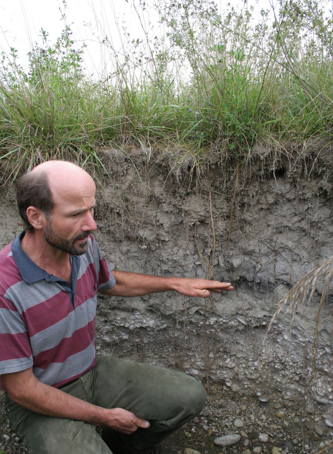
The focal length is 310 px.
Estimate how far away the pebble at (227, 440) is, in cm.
232.8
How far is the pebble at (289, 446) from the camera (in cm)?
225.0
